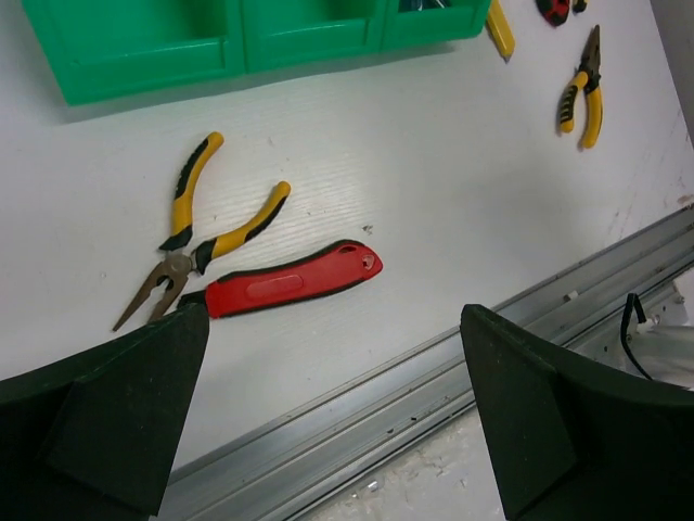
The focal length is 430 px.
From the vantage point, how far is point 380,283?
0.37 meters

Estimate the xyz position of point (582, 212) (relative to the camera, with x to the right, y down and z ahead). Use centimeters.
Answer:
(27.0, -6.3, 48.6)

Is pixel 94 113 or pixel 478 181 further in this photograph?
pixel 478 181

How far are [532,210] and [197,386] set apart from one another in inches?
14.63

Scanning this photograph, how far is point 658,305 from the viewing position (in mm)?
512

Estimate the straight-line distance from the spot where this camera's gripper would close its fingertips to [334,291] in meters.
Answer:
0.19

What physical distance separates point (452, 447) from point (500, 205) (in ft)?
0.79

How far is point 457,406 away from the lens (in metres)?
0.40

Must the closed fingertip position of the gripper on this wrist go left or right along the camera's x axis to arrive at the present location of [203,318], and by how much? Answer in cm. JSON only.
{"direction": "left", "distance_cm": 4.6}

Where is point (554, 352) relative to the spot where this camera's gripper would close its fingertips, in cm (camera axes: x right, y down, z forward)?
(5.3, 0.3, -5.2)

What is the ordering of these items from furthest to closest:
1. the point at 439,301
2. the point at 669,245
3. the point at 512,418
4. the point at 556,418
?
1. the point at 669,245
2. the point at 439,301
3. the point at 512,418
4. the point at 556,418

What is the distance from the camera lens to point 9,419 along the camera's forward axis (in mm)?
63

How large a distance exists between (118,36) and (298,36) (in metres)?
0.13

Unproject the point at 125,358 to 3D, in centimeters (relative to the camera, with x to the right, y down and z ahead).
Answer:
(-5.1, 2.1, 9.6)

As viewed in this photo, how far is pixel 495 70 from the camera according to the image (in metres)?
0.45

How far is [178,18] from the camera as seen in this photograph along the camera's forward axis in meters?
0.32

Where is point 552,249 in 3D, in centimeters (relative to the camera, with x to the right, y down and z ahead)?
(22.2, -1.9, 46.1)

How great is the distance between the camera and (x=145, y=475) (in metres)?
0.10

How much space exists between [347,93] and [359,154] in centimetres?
5.5

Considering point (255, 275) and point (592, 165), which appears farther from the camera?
point (592, 165)

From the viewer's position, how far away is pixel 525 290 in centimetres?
44.0

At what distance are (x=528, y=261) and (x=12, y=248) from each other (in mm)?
442

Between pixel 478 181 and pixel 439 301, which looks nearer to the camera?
pixel 439 301

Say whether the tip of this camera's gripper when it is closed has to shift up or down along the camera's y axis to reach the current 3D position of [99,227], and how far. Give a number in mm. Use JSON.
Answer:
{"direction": "up", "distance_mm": 43}

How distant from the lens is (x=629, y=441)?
0.06 metres

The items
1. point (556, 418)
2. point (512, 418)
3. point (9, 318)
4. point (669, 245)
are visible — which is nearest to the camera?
point (556, 418)

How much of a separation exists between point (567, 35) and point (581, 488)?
574 millimetres
